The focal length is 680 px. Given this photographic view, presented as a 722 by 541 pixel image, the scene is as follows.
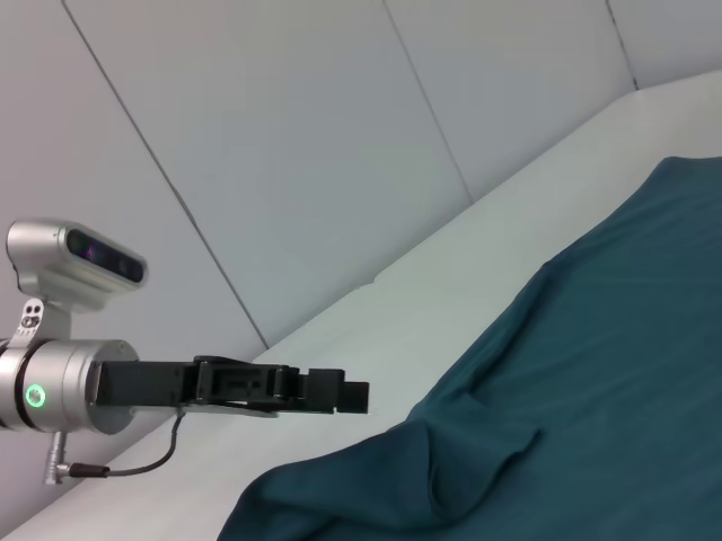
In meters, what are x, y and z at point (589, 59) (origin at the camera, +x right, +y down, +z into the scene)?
(0.360, -0.349, 1.120)

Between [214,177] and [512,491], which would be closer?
[512,491]

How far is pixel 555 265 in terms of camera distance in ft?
2.091

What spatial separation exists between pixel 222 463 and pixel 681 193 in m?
0.503

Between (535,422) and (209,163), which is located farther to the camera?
(209,163)

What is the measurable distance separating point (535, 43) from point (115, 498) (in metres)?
0.863

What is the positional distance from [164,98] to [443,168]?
40.8 centimetres

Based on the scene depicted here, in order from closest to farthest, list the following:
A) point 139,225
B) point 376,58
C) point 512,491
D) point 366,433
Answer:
point 512,491 < point 366,433 < point 139,225 < point 376,58

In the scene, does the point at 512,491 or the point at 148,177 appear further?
the point at 148,177

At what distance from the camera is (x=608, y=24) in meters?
1.126

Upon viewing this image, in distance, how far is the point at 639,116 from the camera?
0.997 meters

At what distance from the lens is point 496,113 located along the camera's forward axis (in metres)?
1.049

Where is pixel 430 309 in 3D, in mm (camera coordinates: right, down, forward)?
(67, 38, 724)

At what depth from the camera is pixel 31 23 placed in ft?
2.420

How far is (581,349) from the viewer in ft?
1.644

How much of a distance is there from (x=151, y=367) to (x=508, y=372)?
26.5cm

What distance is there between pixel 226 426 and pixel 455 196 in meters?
0.503

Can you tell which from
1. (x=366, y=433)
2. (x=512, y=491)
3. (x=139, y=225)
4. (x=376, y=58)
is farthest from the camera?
(x=376, y=58)

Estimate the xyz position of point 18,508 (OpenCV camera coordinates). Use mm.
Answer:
(-377, 255, 745)

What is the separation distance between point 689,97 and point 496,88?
26.8 centimetres

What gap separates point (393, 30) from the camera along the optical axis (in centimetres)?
95.1

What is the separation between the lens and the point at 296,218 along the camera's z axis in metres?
0.905

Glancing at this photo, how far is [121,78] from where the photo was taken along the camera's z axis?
78.9cm
